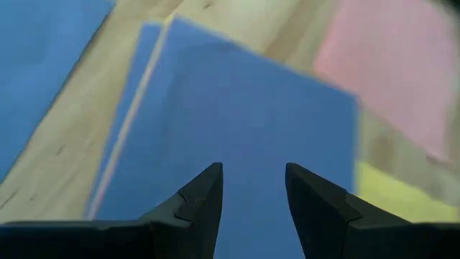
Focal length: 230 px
What's the left-right separation from the fingertips to the yellow sheet at 381,190? 15.8 centimeters to the right.
How far does the arm still need to advance before the fingertips are even with the blue sheet at 48,27? 10.2 centimeters.
The pink sheet at 387,60: lateral and vertical shift needed to align the TCP? 21.0 centimeters to the right and 3.9 centimeters up.
The blue sheet at 48,27 sideways from the fingers: how far? 15.6 centimeters to the left.
How far forward is the yellow sheet at 381,190, measured from the fingertips along where the gripper points? 12.6 centimeters.
how far in front of the tool tip is the pink sheet at 387,60, along the approach 24.7 centimeters.
